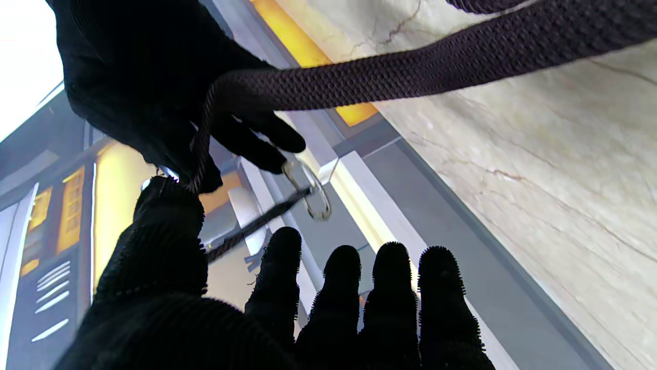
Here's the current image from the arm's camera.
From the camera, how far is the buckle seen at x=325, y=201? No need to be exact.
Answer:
Approx. 481 mm.
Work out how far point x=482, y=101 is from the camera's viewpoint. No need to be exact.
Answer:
Approx. 234 mm.
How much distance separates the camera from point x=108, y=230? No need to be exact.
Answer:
Approx. 584 mm.
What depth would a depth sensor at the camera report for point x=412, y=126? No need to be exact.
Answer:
Approx. 427 mm.
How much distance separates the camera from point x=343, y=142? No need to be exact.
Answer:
Approx. 529 mm.
